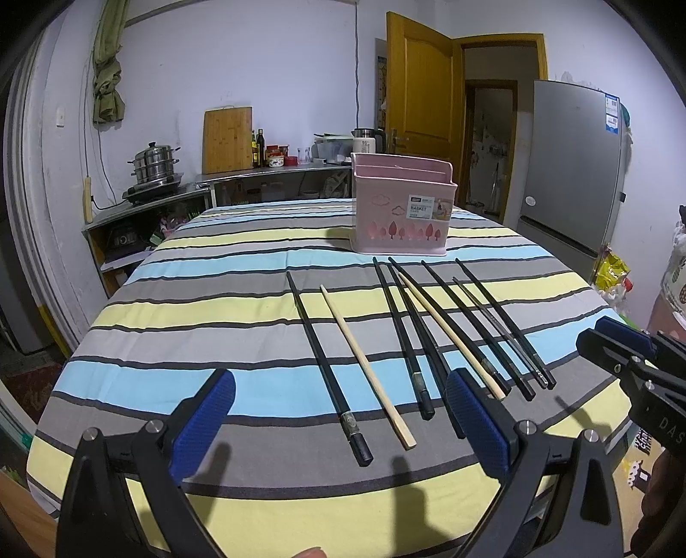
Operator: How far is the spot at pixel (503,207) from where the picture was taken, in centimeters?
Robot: about 268.4 centimeters
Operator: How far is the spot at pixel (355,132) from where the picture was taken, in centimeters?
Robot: about 137.4 centimeters
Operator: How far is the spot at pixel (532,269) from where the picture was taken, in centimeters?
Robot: about 34.1 centimeters
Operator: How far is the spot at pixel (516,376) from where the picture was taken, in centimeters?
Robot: about 17.8 centimeters
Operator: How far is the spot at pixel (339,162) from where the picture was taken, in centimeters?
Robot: about 152.6 centimeters
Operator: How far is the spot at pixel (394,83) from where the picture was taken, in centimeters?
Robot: about 131.5 centimeters
